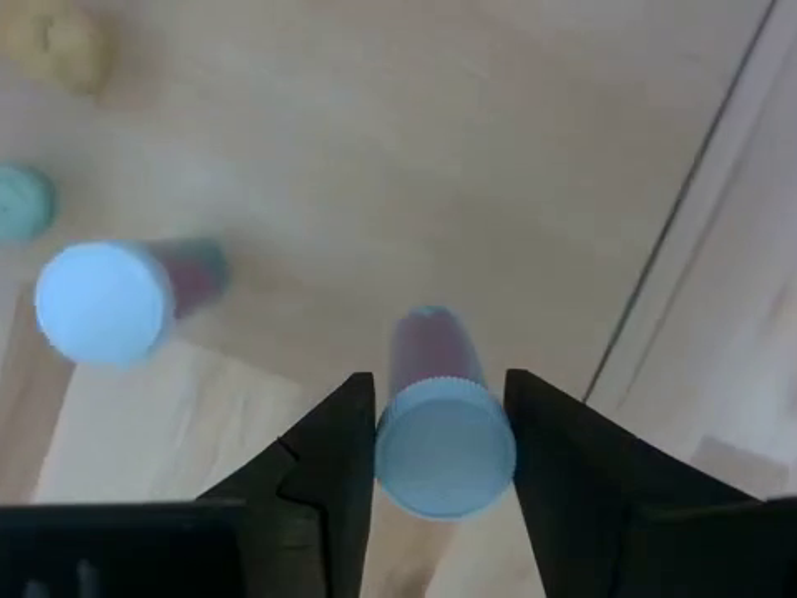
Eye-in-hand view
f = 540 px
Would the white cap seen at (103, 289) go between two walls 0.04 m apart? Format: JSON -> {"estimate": true}
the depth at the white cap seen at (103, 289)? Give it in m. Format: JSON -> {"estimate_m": 0.110}
